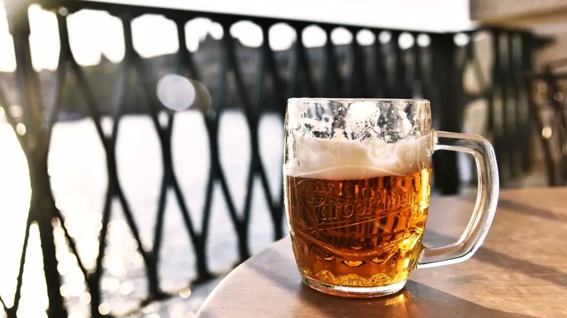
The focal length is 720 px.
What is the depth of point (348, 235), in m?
0.467
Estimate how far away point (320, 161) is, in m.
0.466
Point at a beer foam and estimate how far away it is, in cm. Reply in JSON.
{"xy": [355, 157], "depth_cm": 45.8}
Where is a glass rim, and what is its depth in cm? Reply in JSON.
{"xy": [356, 99], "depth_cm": 45.4}
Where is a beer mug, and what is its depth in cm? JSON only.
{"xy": [372, 192], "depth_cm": 46.2}
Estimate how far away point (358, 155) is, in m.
0.458
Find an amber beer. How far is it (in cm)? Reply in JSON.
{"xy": [357, 227], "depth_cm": 46.5}
